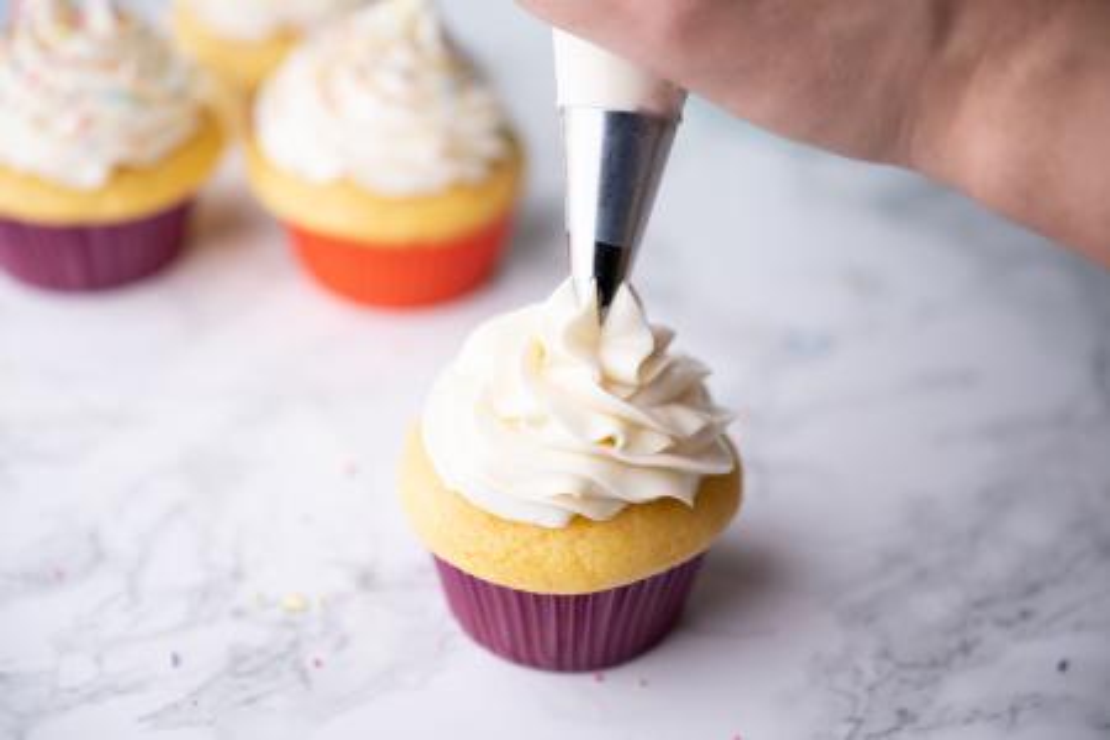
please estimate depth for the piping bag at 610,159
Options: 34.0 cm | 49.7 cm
49.7 cm
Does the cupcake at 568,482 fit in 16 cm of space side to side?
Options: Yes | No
Yes
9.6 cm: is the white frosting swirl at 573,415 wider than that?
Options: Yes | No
No
